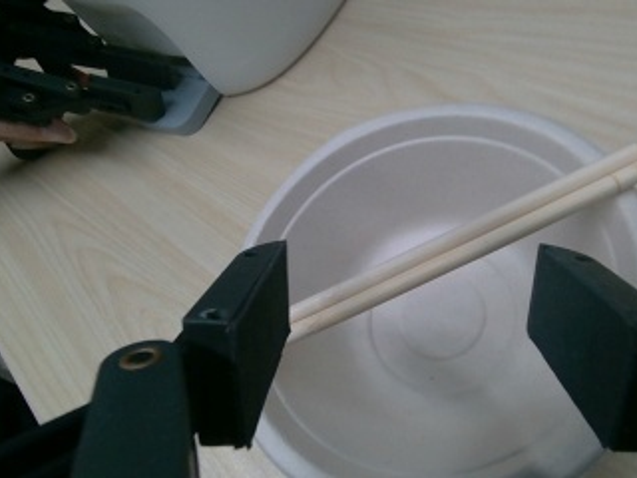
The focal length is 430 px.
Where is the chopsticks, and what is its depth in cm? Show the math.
Position in the image: (502, 226)
Edges: (502, 207), (517, 240)
Size in the image = √((517 − 502)² + (240 − 207)²) = 36 px
True size ≈ 1.0 cm
Depth = focal length × true size ÷ size in the image = 430 × 1.0 ÷ 36 = 11.9 cm
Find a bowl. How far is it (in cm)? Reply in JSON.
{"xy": [424, 397], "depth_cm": 15.4}
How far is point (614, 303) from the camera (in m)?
0.07
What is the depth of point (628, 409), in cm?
6.8
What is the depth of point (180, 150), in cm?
27.9
